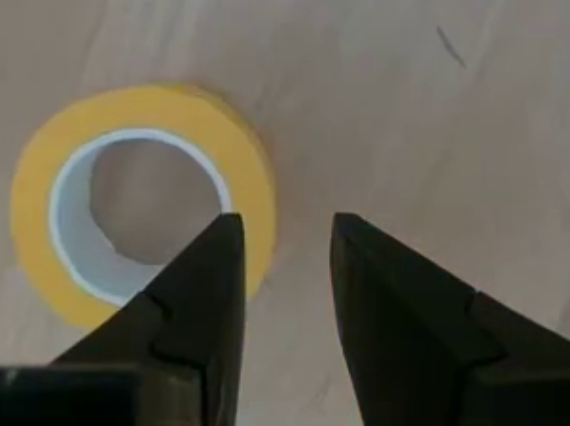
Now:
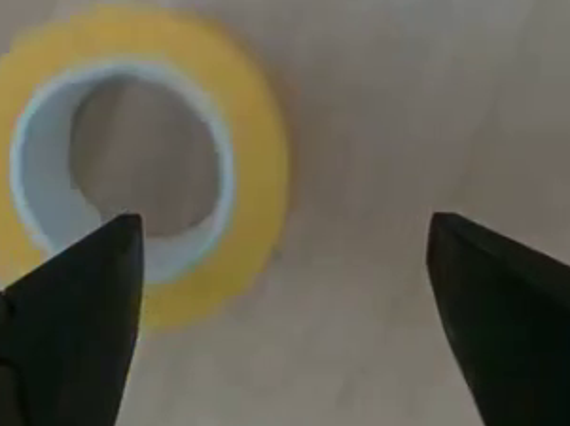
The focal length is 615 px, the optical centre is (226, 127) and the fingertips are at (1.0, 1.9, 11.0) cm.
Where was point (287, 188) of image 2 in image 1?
[276, 229]
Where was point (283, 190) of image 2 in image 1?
[272, 231]
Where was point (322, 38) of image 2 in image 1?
[304, 101]
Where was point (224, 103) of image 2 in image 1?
[227, 163]
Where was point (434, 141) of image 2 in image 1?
[394, 185]
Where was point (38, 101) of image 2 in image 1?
[74, 160]
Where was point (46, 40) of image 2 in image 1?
[81, 112]
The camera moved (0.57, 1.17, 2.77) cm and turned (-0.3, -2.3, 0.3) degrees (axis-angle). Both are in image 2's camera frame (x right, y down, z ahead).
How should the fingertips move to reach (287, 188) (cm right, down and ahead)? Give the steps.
Match in image 1: (276, 229)
Lens distortion: small
Without the rotation = (276, 229) rotated by (0.3, 2.3, -0.3) degrees = (301, 226)
Shift in y = 226 − 188 = 38 px
Pixels from centre = 226 − 127 = 99 px
Depth = (focal length × move down − pixels from centre × move ahead) / shift = (615 × 1.17 − 99 × 2.77) / 38 = (719.55 − 274.23) / 38 = 445.32 / 38 = 11.7 cm
Right of the camera = (x − centre x) × depth / focal length = (287 − 226) × 11.7 / 615 = 1.2 cm
Down from the camera = (y − centre y) × depth / focal length = (188 − 127) × 11.7 / 615 = 1.2 cm
From the fingertips = (right, down, depth) − fingertips = (1.2, 1.2, 11.7) − (1.0, 1.9, 11.0) = (0.2, -0.7, 0.7) cm
If I closed now, would that point be between the fingertips? maybe
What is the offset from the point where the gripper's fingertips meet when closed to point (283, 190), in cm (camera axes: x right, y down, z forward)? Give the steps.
Match in image 1: (272, 231)
Lens distortion: small
Without the rotation = (272, 231) rotated by (0.3, 2.3, -0.3) degrees = (297, 228)
Shift in y = 228 − 190 = 38 px
Pixels from centre = 228 − 127 = 101 px
Depth = (focal length × move down − pixels from centre × move ahead) / shift = (615 × 1.17 − 101 × 2.77) / 38 = (719.55 − 279.77) / 38 = 439.78 / 38 = 11.6 cm
Right of the camera = (x − centre x) × depth / focal length = (283 − 226) × 11.6 / 615 = 1.1 cm
Down from the camera = (y − centre y) × depth / focal length = (190 − 127) × 11.6 / 615 = 1.2 cm
From the fingertips = (right, down, depth) − fingertips = (1.1, 1.2, 11.6) − (1.0, 1.9, 11.0) = (0.1, -0.7, 0.6) cm
If I closed now, would that point be between the fingertips? maybe
